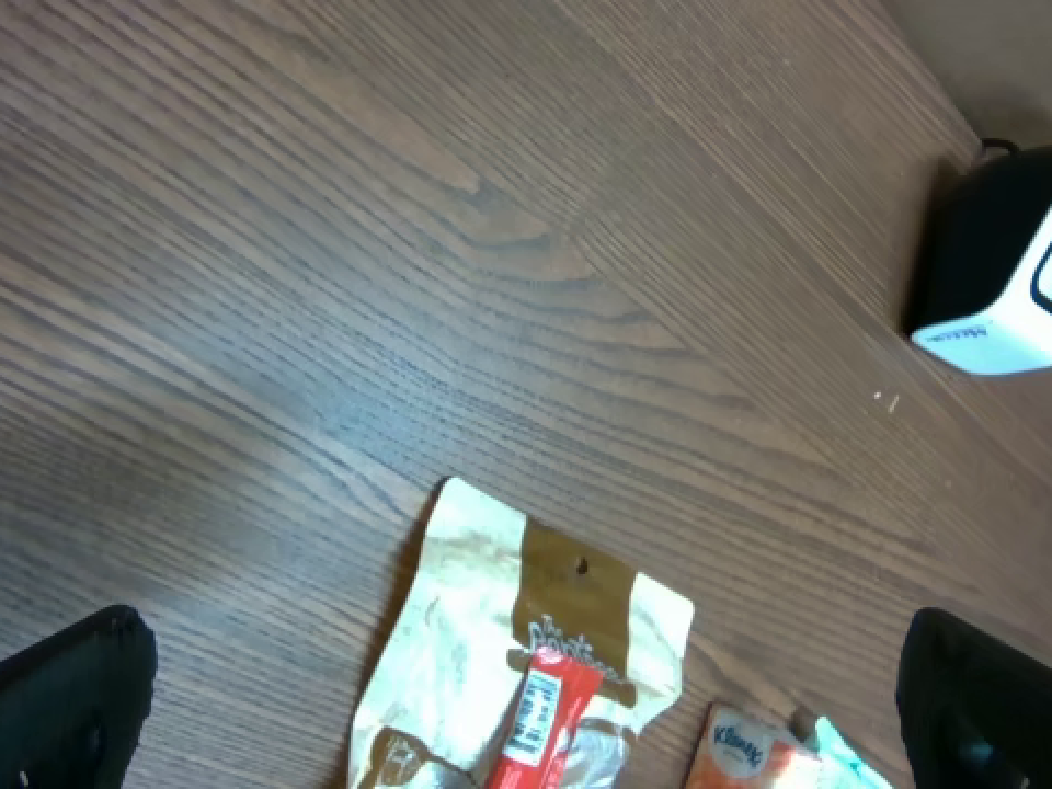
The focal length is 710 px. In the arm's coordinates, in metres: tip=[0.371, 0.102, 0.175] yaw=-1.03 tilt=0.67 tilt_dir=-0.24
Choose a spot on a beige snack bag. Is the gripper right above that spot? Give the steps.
Beige snack bag: at (518, 590)
Spot straight below the gripper: (265, 484)
Gap right in the image ≈ 0.094 m
Gap up in the image ≈ -0.046 m
Image right, in the arm's axes = (cos(yaw), sin(yaw)) = (cos(-1.03), sin(-1.03)) = (0.515, -0.857)
Image up, in the arm's axes = (-sin(yaw), cos(yaw)) = (0.857, 0.515)
Move = gap right · image right + gap up · image up = 0.094 · (0.515, -0.857) + (-0.046) · (0.857, 0.515) = (0.009, -0.104) m
New position = tip + move = (0.371, 0.102) + (0.009, -0.104) = (0.380, -0.002) m
Distance to move = √(0.009² + (-0.104)²) = 0.104 m
Lined up (within 0.02 m)? 0.104 ≥ 0.02, so no
